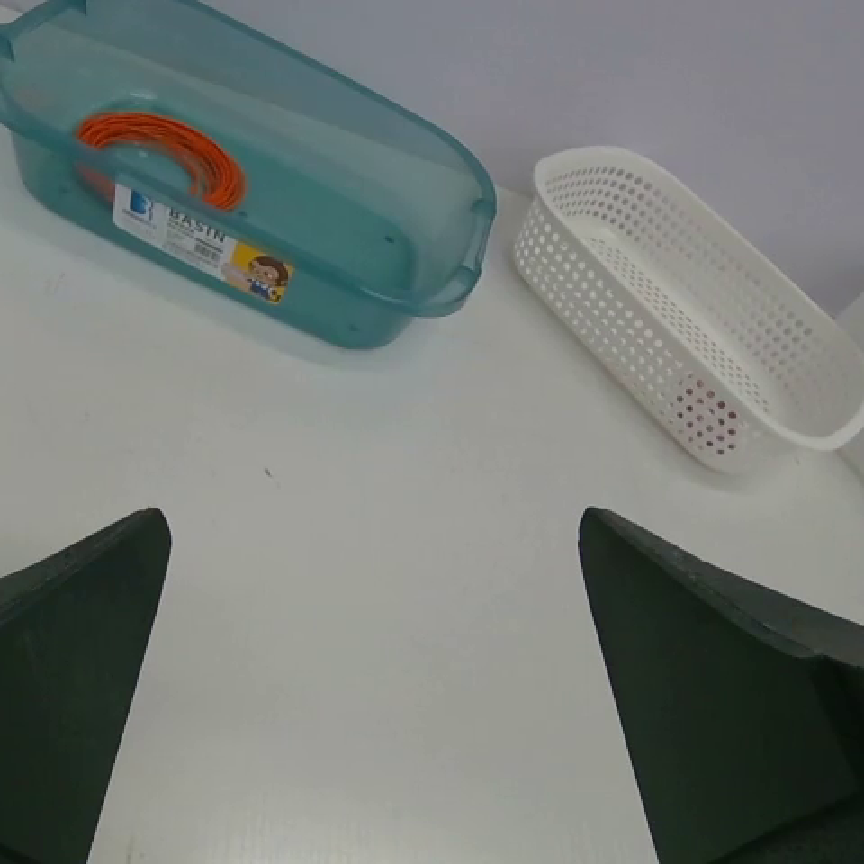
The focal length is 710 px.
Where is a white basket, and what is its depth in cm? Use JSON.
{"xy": [747, 373], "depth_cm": 71.0}
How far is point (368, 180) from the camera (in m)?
0.639
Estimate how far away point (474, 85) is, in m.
0.673
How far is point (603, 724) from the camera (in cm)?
43.1
